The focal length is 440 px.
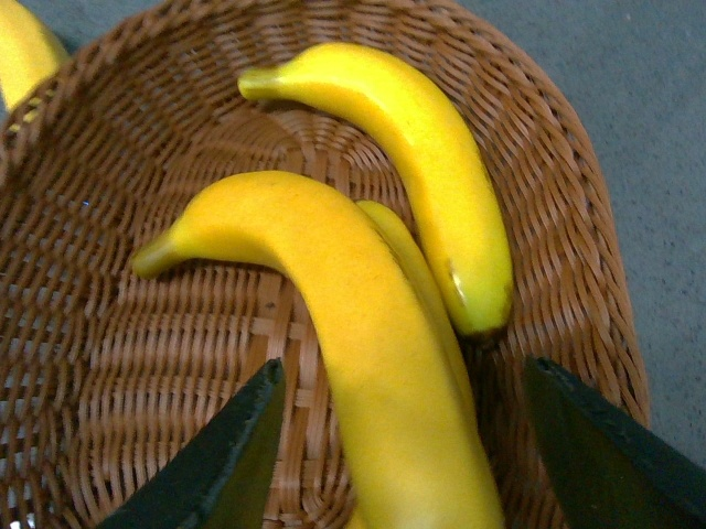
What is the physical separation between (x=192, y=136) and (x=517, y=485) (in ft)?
0.786

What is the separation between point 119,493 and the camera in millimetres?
174

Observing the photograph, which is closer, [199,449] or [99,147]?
[199,449]

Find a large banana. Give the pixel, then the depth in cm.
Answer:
(353,343), 13.5 cm

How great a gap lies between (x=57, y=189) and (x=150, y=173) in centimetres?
4.9

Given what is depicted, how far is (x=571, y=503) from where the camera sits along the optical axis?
0.085 m

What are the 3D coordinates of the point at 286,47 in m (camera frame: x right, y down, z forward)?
(-0.039, -0.129, 0.252)

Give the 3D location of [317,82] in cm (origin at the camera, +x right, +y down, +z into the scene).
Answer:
(-2.0, -10.2, 23.7)

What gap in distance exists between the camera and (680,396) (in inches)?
8.26

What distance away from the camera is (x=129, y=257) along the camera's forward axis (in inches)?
8.73

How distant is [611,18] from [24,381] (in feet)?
1.445

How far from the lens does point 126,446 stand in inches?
7.18

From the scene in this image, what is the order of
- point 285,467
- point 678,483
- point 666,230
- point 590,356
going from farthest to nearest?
point 666,230 > point 285,467 > point 590,356 > point 678,483

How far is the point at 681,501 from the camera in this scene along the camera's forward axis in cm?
6.1

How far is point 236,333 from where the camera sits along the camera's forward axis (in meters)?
0.204

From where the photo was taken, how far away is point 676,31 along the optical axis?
331mm

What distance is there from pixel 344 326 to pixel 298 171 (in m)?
0.130

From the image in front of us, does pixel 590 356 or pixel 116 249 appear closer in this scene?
pixel 590 356
